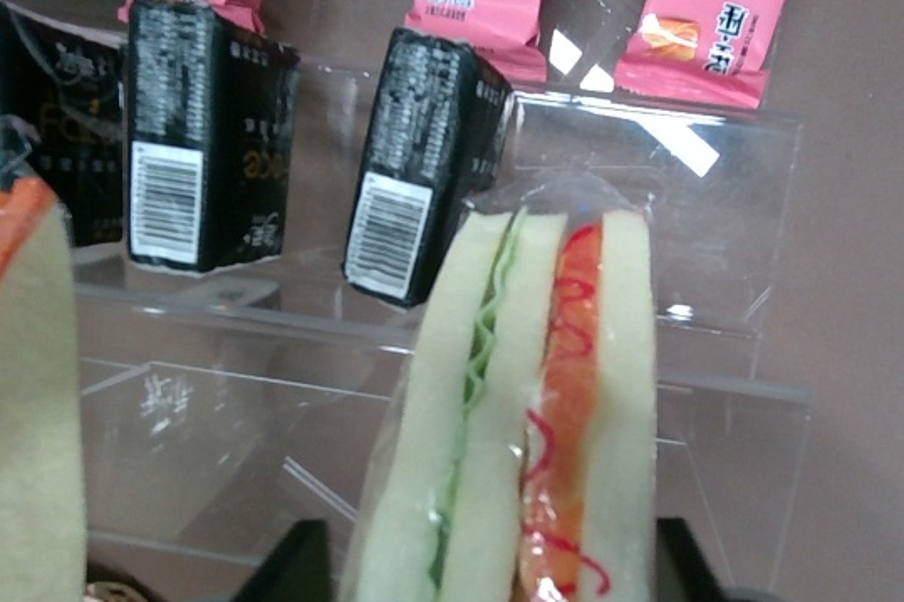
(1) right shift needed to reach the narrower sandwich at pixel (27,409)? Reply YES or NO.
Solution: NO
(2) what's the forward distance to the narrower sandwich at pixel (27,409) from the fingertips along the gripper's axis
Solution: I'd say 1.3 cm.
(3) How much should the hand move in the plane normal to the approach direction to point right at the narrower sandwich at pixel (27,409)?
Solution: Go 12.1 cm to the left and 2.6 cm up.
